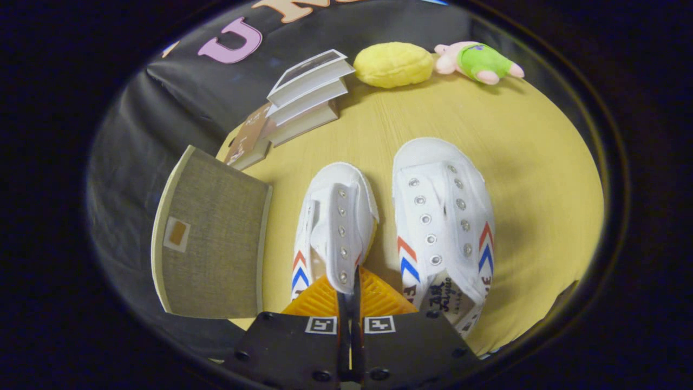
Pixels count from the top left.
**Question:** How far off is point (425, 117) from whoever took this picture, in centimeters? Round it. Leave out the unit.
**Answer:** 23

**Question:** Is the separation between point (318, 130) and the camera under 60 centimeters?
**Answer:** Yes

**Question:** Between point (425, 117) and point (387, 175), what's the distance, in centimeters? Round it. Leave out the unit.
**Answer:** 13

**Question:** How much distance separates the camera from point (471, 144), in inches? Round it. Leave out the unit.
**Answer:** 7

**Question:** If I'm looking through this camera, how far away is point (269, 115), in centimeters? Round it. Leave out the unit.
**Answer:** 29

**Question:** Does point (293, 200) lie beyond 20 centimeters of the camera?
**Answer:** Yes

